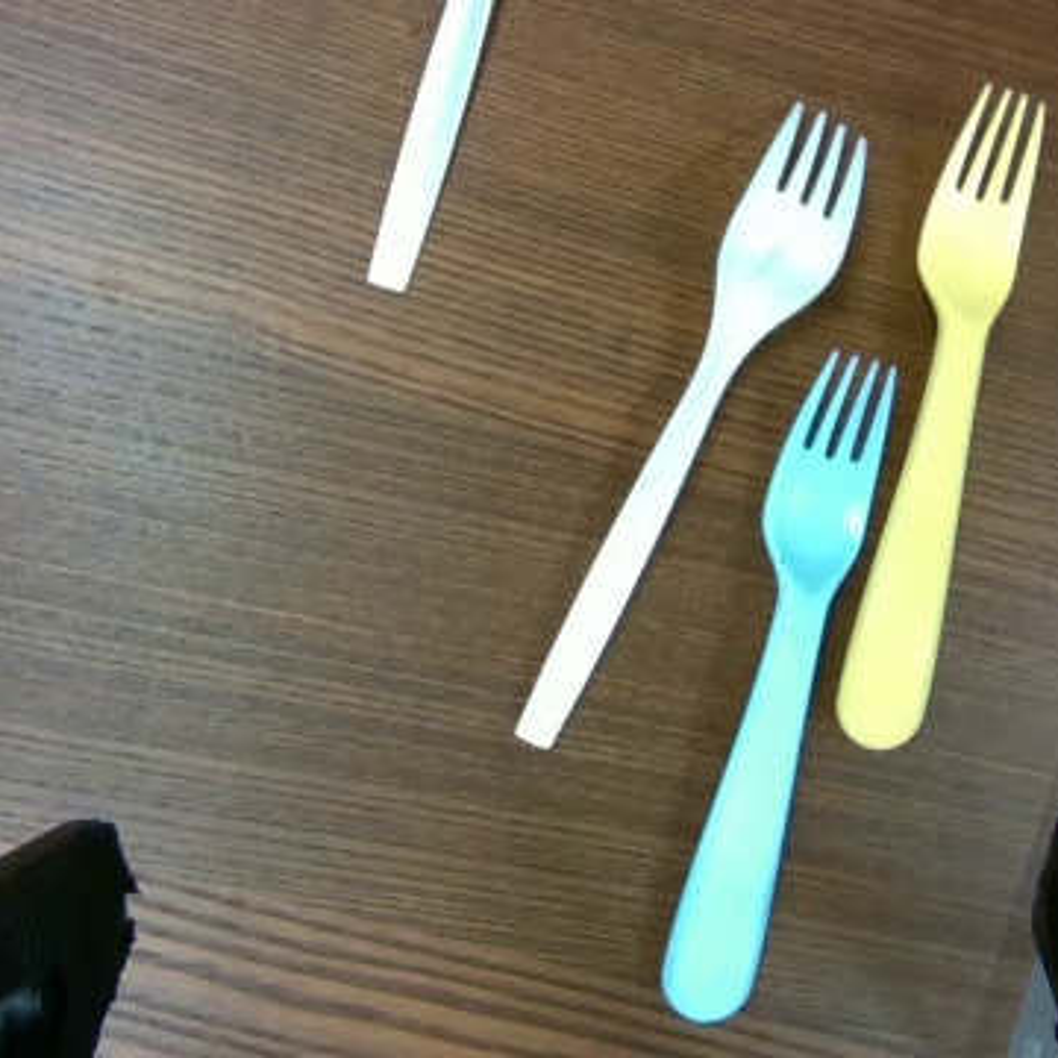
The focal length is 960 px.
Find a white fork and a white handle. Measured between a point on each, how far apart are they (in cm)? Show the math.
White fork: pixel (792, 230), depth ~ 22.0 cm
White handle: pixel (627, 548), depth ~ 22.6 cm
Offset in the image plane ~ 8.3 cm
Depth offset = 22.6 - 22.0 = 0.6 cm
Total distance = sqrt(offset in the image plane**2 + depth offset**2) = sqrt(8.3**2 + 0.6**2) = 8.3 cm
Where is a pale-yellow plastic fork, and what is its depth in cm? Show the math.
Location: (980, 204)
Edges: (872, 748), (999, 96)
Span in the image = sqrt((999 - 872)**2 + (748 - 96)**2) = 664 px
True span ~ 16.7 cm
Depth = focal length * true span / span in the image = 960 * 16.7 / 664 = 24.1 cm
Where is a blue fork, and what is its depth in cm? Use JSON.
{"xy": [824, 486], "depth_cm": 22.8}
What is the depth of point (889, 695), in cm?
22.8
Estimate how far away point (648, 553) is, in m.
0.227
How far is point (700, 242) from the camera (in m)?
0.231
